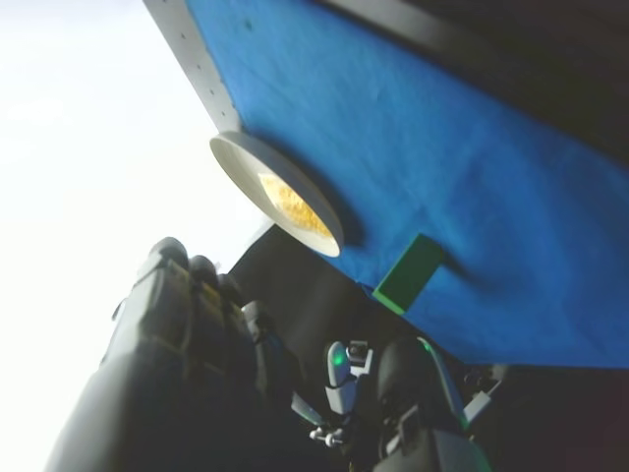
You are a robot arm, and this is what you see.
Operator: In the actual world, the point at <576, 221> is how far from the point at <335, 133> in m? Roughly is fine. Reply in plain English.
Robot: About 0.13m apart.
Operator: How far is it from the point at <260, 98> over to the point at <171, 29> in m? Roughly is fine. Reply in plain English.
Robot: They're about 0.08m apart.
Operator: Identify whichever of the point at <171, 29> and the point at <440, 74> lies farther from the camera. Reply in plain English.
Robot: That would be the point at <171, 29>.
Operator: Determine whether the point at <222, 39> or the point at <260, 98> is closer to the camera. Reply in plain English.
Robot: That's the point at <222, 39>.
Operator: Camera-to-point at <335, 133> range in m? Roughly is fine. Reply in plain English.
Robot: 0.20m.
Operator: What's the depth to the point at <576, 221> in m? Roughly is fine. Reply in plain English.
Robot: Approximately 0.13m.
